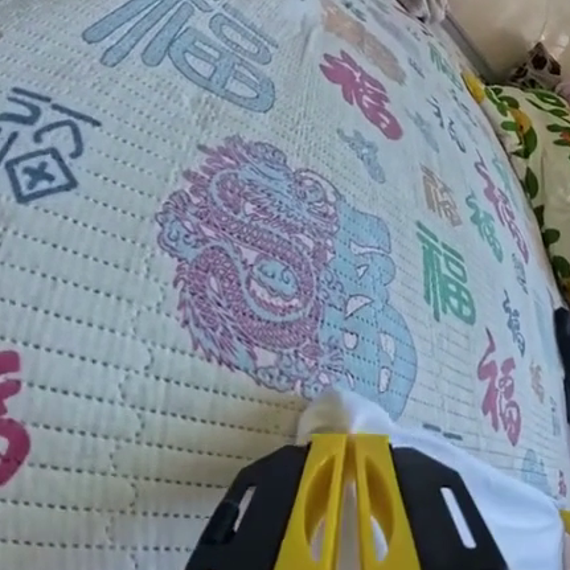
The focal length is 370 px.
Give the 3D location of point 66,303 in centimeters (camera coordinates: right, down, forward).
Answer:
(-11.1, 0.1, 18.0)

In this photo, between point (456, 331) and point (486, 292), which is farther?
point (486, 292)

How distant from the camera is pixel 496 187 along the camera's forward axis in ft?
2.87

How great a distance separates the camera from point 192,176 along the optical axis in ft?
0.87

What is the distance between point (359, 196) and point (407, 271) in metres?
0.10

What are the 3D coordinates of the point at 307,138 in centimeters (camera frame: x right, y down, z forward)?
(1.8, -15.0, 37.8)

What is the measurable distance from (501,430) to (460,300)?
18.2 cm

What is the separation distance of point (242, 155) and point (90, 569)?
29.5 cm

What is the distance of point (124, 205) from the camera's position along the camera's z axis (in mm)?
223

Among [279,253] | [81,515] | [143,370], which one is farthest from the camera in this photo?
[279,253]

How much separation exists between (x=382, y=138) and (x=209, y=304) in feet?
1.26

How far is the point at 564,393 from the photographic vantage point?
73.8 centimetres

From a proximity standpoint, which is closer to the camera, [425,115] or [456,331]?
[456,331]

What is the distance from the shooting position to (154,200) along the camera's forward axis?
237mm

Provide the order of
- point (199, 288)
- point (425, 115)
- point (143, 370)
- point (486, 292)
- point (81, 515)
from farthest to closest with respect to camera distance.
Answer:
point (425, 115) > point (486, 292) > point (199, 288) > point (143, 370) > point (81, 515)

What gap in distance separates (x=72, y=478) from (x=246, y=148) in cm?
26.6

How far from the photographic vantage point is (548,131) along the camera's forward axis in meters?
1.35

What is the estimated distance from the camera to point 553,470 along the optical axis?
0.52 m

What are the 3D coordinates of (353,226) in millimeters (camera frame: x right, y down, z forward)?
(63, -57, 361)

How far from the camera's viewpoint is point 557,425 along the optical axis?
61.7 cm

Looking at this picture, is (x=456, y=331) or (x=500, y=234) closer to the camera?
(x=456, y=331)

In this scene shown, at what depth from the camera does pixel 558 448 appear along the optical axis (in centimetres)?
58.1

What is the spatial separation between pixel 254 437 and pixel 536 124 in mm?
1762
